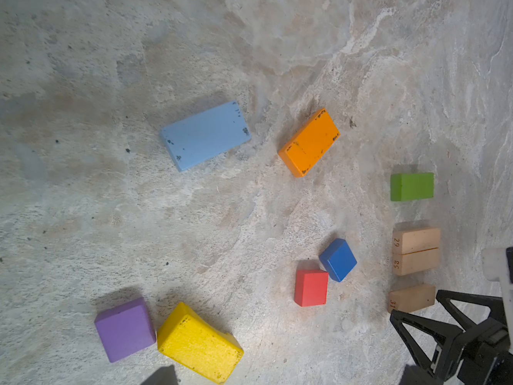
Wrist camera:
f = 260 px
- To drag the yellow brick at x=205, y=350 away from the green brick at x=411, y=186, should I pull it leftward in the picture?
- yes
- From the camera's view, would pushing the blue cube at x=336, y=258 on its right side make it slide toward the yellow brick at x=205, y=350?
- yes
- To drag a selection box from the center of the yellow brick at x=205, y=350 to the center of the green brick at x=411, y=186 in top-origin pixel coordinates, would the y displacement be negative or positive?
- negative
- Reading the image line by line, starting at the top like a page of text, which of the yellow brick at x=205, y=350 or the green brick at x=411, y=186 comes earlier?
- the green brick
